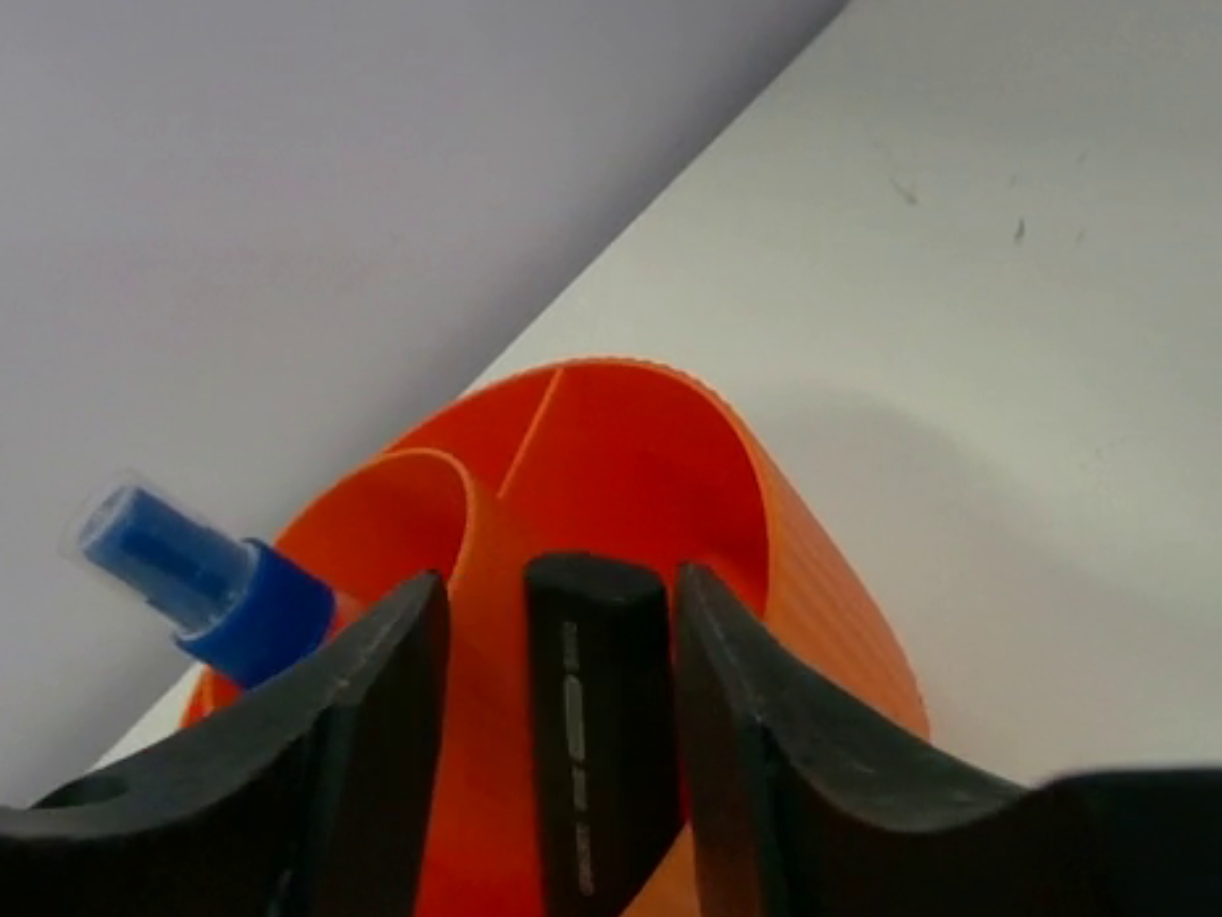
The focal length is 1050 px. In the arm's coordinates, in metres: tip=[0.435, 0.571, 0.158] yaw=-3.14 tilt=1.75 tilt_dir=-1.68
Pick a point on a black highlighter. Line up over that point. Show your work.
Black highlighter: at (593, 741)
Spot straight below the gripper: (558, 595)
Error right in the picture ≈ -0.002 m
Error up in the picture ≈ -0.015 m
Picture right, in the arm's axes = (cos(yaw), sin(yaw)) = (cos(-3.14), sin(-3.14)) = (-1.000, -0.002)
Picture up, in the arm's axes = (-sin(yaw), cos(yaw)) = (0.002, -1.000)
Move = error right × picture right + error up × picture up = -0.002 × (-1.000, -0.002) + (-0.015) × (0.002, -1.000) = (0.002, 0.015) m
New position = tip + move = (0.435, 0.571) + (0.002, 0.015) = (0.437, 0.586) m
Distance to move = √(0.002² + 0.015²) = 0.015 m
Lined up to begin with (within 0.02 m)? 0.015 < 0.02, so yes
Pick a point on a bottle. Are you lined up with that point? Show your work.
Bottle: at (201, 578)
Spot straight below the gripper: (558, 595)
Error right in the picture ≈ -0.051 m
Error up in the picture ≈ 0.010 m
Picture right, in the arm's axes = (cos(yaw), sin(yaw)) = (cos(-3.14), sin(-3.14)) = (-1.000, -0.002)
Picture up, in the arm's axes = (-sin(yaw), cos(yaw)) = (0.002, -1.000)
Move = error right × picture right + error up × picture up = -0.051 × (-1.000, -0.002) + 0.010 × (0.002, -1.000) = (0.051, -0.010) m
New position = tip + move = (0.435, 0.571) + (0.051, -0.010) = (0.486, 0.561) m
Distance to move = √(0.051² + (-0.010)²) = 0.052 m
Lined up (within 0.02 m)? 0.052 ≥ 0.02, so no
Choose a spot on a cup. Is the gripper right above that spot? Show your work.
Cup: at (815, 586)
Spot straight below the gripper: (558, 595)
Error right in the picture ≈ 0.029 m
Error up in the picture ≈ 0.012 m
Picture right, in the arm's axes = (cos(yaw), sin(yaw)) = (cos(-3.14), sin(-3.14)) = (-1.000, -0.002)
Picture up, in the arm's axes = (-sin(yaw), cos(yaw)) = (0.002, -1.000)
Move = error right × picture right + error up × picture up = 0.029 × (-1.000, -0.002) + 0.012 × (0.002, -1.000) = (-0.029, -0.012) m
New position = tip + move = (0.435, 0.571) + (-0.029, -0.012) = (0.406, 0.559) m
Distance to move = √((-0.029)² + (-0.012)²) = 0.031 m
Lined up (within 0.02 m)? 0.031 ≥ 0.02, so no
